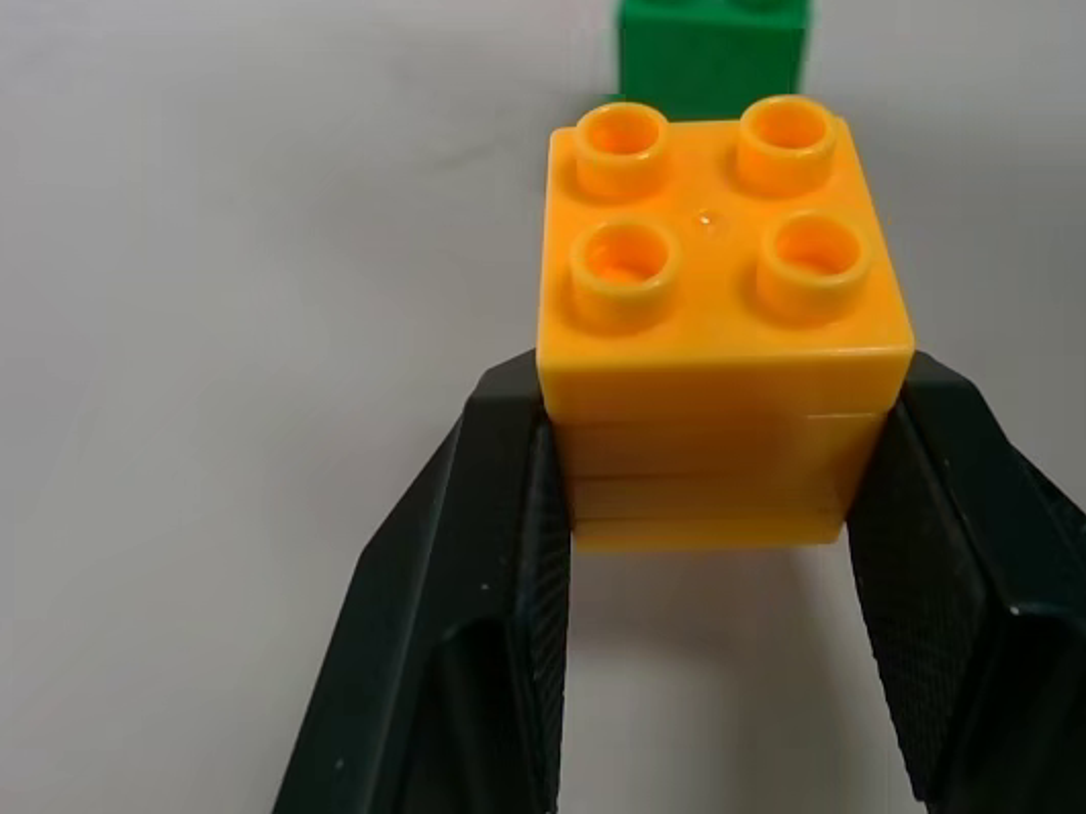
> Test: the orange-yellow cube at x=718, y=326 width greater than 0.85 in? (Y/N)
Y.
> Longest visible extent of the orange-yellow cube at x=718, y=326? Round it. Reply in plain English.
The object referred to as the orange-yellow cube at x=718, y=326 is roughly 2 in long.
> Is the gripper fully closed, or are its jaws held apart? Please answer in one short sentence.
The gripper's jaws are held apart, closed only as far as the object gripped between them allows.
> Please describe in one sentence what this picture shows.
A black two-jawed gripper holds an orange-yellow toy building block above a pale surface, with a green block partly visible behind it.
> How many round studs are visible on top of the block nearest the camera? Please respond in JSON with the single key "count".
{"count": 4}
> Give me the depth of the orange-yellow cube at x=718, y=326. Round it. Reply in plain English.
Along the camera's viewing axis, the orange-yellow cube at x=718, y=326 is 3 in out.
